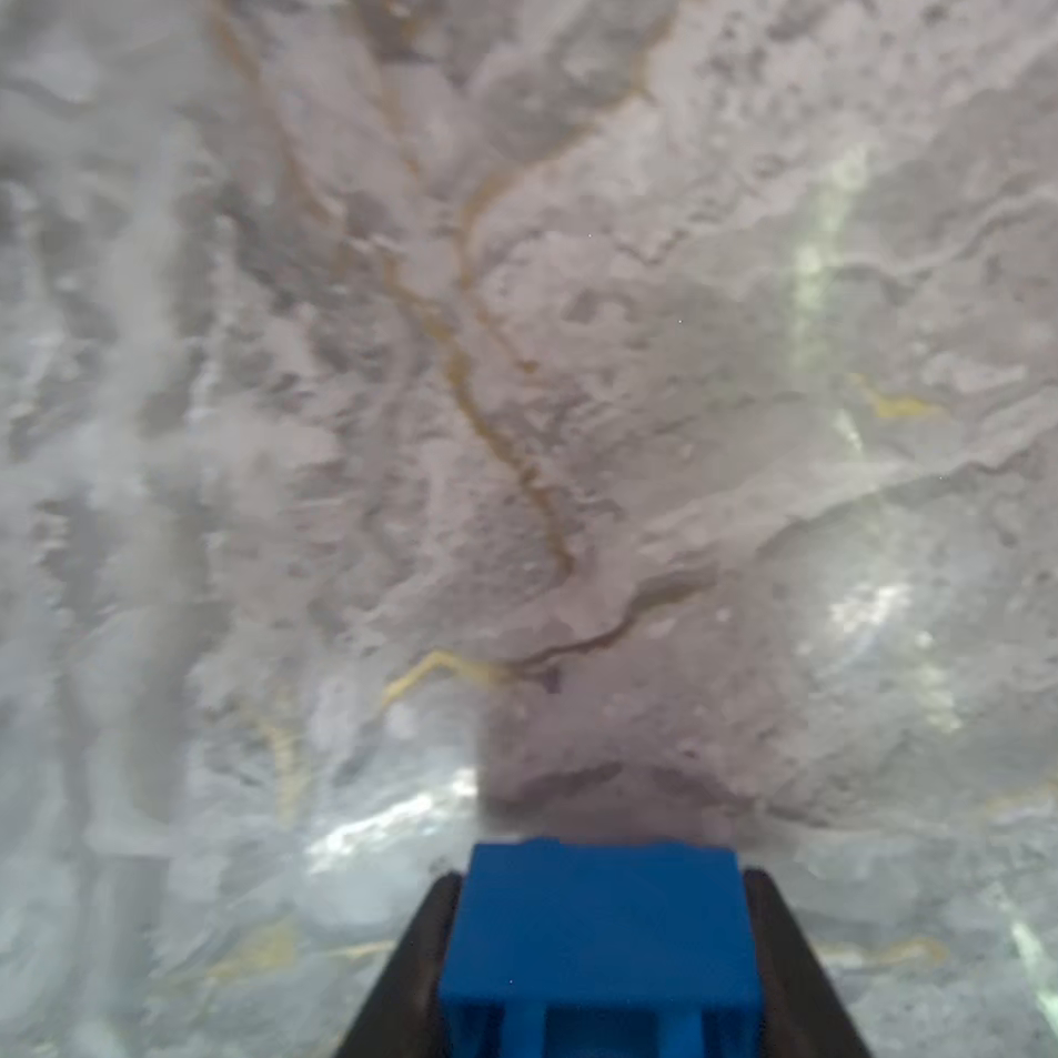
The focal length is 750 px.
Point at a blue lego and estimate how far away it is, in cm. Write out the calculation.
Location: (598, 975)
Edge pixels: (442, 1006), (762, 1006)
Size in the image = 762 - 442 = 320 px
True size ~ 3.1 cm
Depth = focal length * true size / size in the image = 750 * 3.1 / 320 = 7.3 cm
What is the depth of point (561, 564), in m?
0.095
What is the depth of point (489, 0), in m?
0.078
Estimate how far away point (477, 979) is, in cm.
7.5
